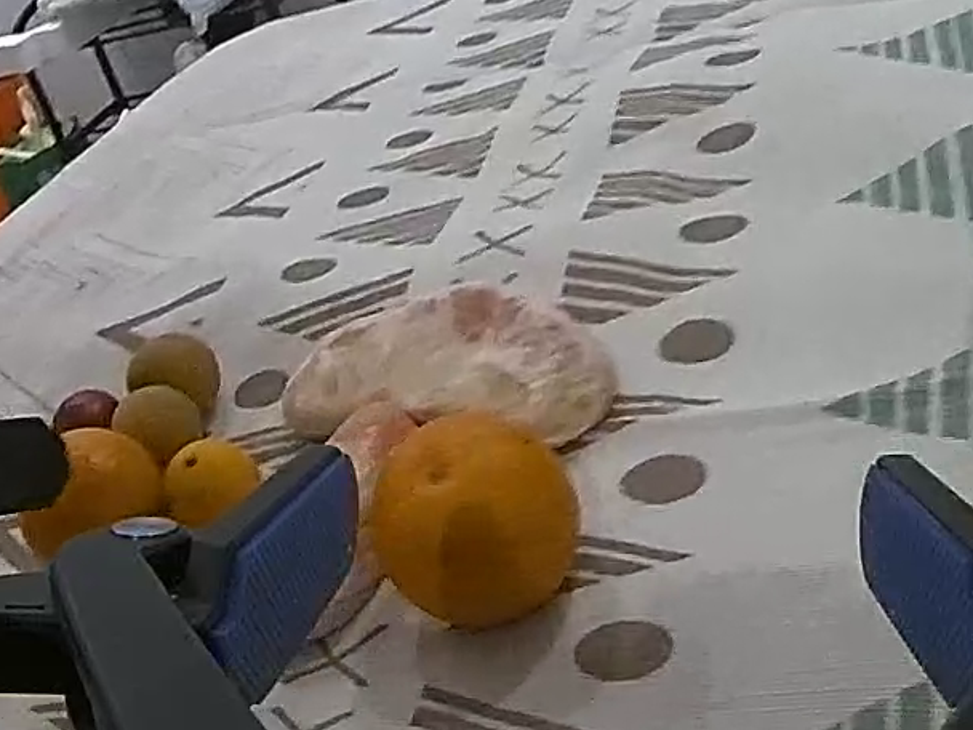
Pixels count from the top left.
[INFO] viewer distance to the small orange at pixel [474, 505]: 0.215 metres
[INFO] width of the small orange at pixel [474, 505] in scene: 0.041 metres
